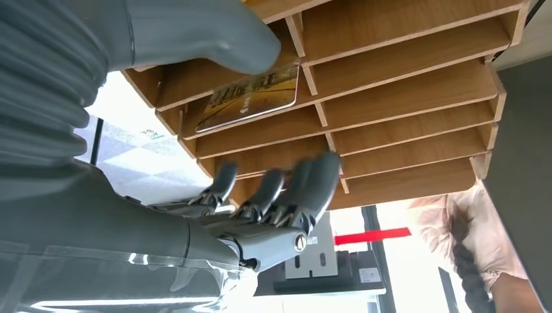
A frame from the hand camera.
Estimate how far from the lens point (157,131) is. No need to be exact.
12 inches

Depth-wise, point (332,51) or point (208,89): which comes first?
point (332,51)

Which one is closer to the lens, point (400,66) or point (357,144), in this image?
point (400,66)

point (105,150) or point (224,152) nearer to camera
point (224,152)

Between point (224,152) and point (157,131), how far is it? No need to be exact.
6 inches

Judging from the image, how far is point (208,89) from point (332,51)? No need to be exact.
3 inches

